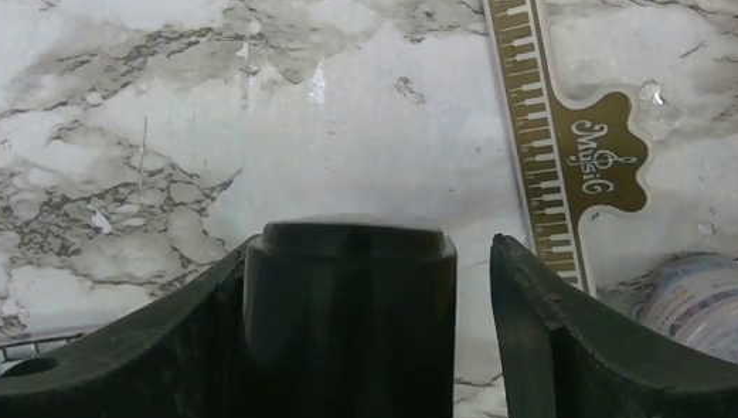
1. I need the actual distance from pixel (616, 133) to pixel (174, 99), not the on-screen one. Report lengths in cm.
15.7 cm
2. How far away does pixel (377, 159) sit from the point where this was shot in cm?
22.5 cm
3. What's the additional depth of pixel (272, 111) compared with pixel (616, 133) in cm?
3.0 cm
4. How far is pixel (343, 111) from me, looking through this camera in cm?
22.3 cm
5. Give me the range from the camera to pixel (174, 99). Report lengths in cm.
22.9 cm
6. What's the camera's distance to pixel (10, 187) in cm?
24.3 cm
7. How far is pixel (227, 72) from me, looking through this camera in cm?
22.5 cm
